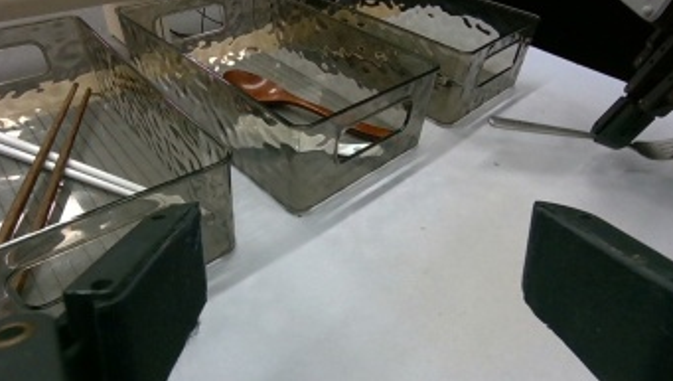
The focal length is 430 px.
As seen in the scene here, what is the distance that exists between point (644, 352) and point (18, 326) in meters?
0.09

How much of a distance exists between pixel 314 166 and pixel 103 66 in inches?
8.55

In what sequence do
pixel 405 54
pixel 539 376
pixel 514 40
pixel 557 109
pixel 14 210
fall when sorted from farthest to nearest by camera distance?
pixel 557 109
pixel 514 40
pixel 405 54
pixel 14 210
pixel 539 376

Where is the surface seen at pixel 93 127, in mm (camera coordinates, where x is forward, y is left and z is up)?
(370, 212, 55)

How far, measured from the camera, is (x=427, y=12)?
53.8cm

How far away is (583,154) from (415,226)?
202 millimetres

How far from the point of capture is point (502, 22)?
0.48 m

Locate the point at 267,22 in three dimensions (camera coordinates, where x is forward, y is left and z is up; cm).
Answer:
(48.6, 7.8, 19.0)

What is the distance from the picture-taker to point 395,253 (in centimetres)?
29.3

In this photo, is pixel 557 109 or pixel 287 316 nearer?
pixel 287 316

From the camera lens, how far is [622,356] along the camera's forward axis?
71mm

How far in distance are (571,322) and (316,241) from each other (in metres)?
0.22

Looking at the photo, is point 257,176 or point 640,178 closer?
point 257,176

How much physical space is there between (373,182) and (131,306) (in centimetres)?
29.0

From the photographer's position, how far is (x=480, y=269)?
0.29m

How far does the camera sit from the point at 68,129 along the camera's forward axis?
14.33 inches

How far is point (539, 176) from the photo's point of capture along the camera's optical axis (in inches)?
14.59

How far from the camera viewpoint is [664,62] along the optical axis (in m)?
0.32

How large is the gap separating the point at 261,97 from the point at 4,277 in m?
0.26

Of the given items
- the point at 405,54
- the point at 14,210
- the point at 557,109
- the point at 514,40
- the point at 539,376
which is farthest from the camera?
the point at 557,109

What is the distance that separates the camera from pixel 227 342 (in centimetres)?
23.4

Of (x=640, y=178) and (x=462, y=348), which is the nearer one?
(x=462, y=348)

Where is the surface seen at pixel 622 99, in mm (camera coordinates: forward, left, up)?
(352, -234, 74)
